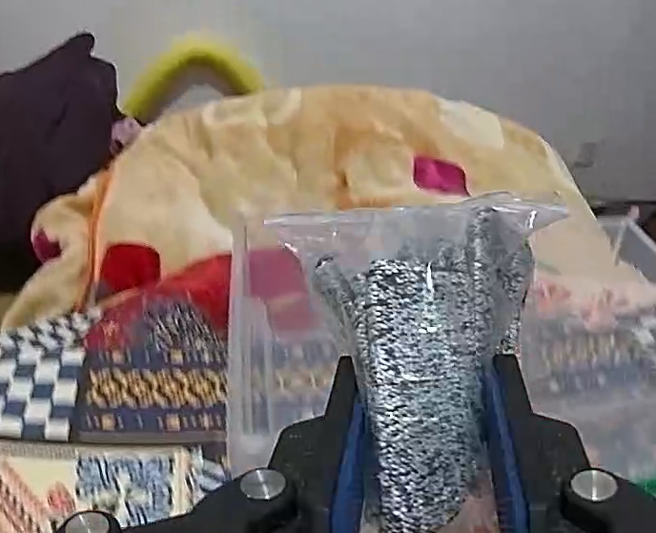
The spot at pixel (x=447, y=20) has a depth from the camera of 155.1 centimeters.
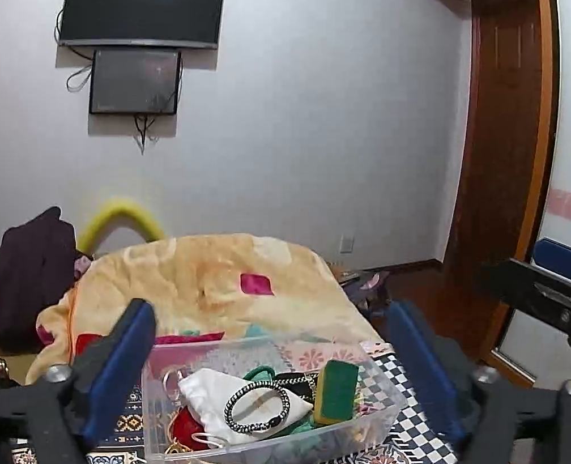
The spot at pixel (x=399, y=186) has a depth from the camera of 215.5 centimeters.
